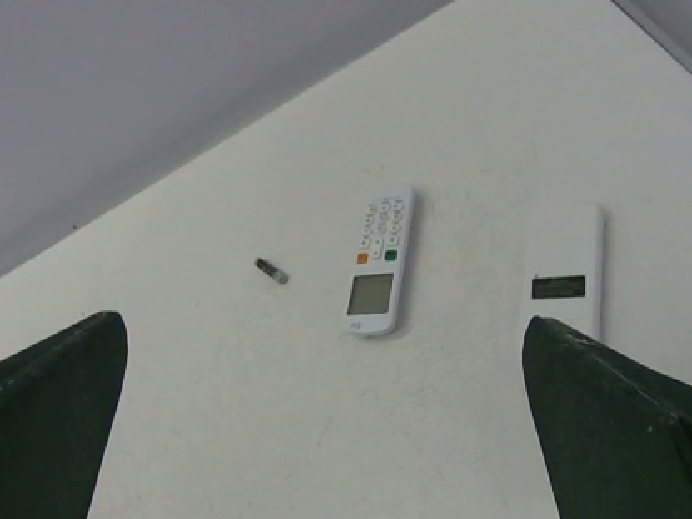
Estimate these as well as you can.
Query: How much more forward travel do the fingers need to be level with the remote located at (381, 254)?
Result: 10.3 inches
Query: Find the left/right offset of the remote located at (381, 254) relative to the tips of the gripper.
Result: 1.6 inches right
